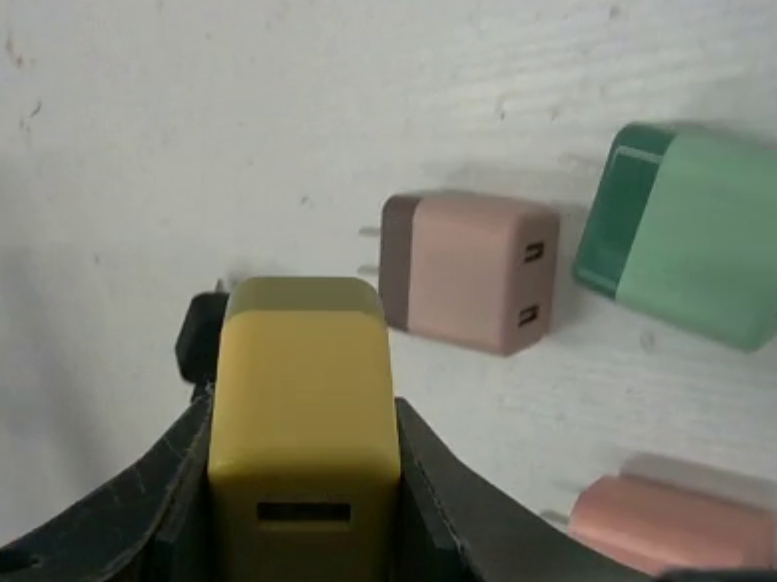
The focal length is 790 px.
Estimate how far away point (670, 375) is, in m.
0.205
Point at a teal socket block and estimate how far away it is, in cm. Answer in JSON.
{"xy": [710, 224], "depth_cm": 16.6}
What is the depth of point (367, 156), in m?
0.262
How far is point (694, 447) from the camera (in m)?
0.204
